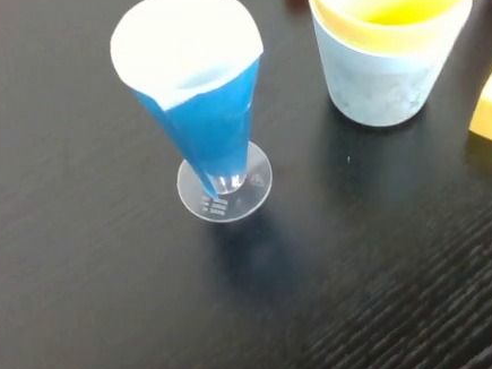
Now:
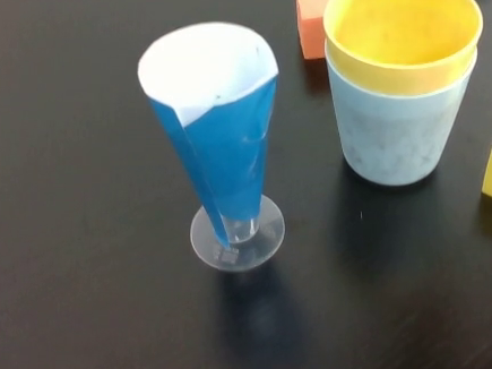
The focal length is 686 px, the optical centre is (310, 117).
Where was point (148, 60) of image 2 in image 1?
[121, 35]
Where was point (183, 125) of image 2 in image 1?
[164, 109]
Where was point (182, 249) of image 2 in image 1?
[170, 199]
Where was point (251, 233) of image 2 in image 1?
[239, 184]
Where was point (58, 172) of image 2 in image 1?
[35, 118]
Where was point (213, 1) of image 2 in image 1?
out of view
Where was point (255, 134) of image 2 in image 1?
[239, 109]
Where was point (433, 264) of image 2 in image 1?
[421, 208]
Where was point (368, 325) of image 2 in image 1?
[357, 274]
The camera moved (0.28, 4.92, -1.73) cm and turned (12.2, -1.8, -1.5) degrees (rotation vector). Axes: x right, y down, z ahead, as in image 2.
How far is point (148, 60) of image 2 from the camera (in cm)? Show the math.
Match in image 1: (121, 35)
Lens distortion: small
Without the rotation = (121, 35) rotated by (-12.2, 1.8, 1.5) degrees = (145, 177)
Disparity in y = 177 - 60 = 117 px
Pixels from centre = 177 - 117 = 60 px
Depth = (focal length * move down - pixels from centre * move ahead) / disparity = (686 * 4.92 - 60 * (-1.73)) / 117 = (3375.12 - (-103.8)) / 117 = 3478.92 / 117 = 29.7 cm
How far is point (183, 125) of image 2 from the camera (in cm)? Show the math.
Match in image 1: (164, 109)
Lens distortion: small
Without the rotation = (164, 109) rotated by (-12.2, 1.8, 1.5) degrees = (182, 253)
Disparity in y = 253 - 125 = 128 px
Pixels from centre = 253 - 117 = 136 px
Depth = (focal length * move down - pixels from centre * move ahead) / disparity = (686 * 4.92 - 136 * (-1.73)) / 128 = (3375.12 - (-235.28)) / 128 = 3610.4 / 128 = 28.2 cm
